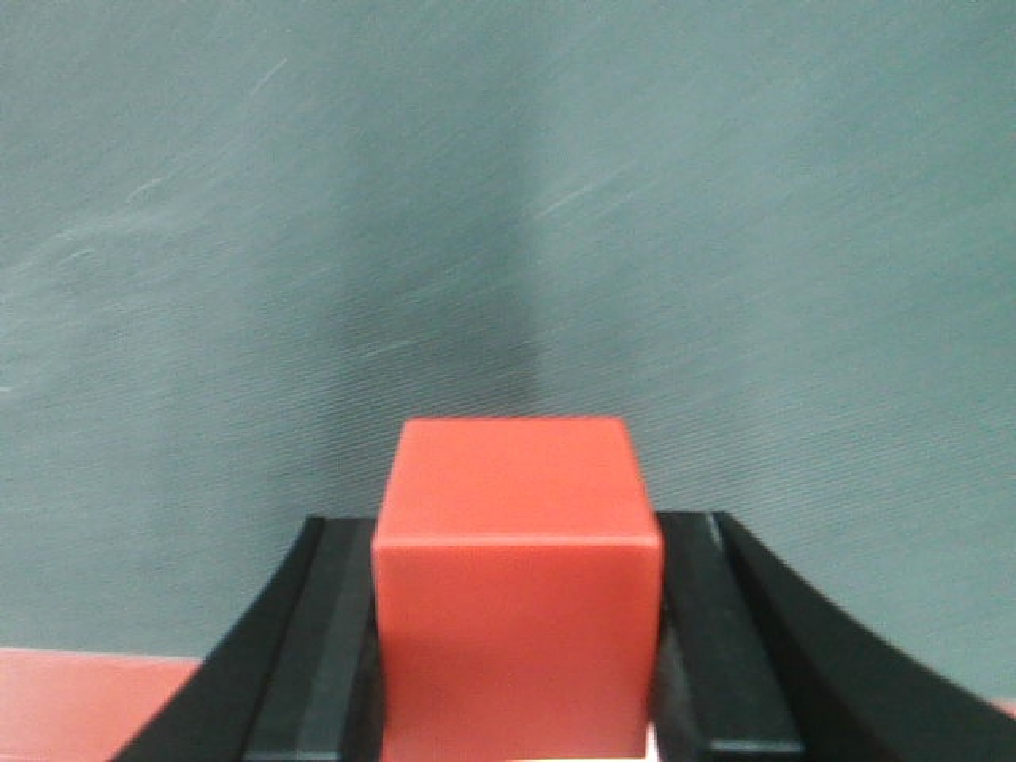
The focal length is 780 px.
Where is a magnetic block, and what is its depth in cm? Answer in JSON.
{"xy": [519, 546], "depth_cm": 8.8}
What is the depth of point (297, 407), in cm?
23.1
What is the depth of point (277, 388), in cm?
23.1
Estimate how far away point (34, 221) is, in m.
0.237
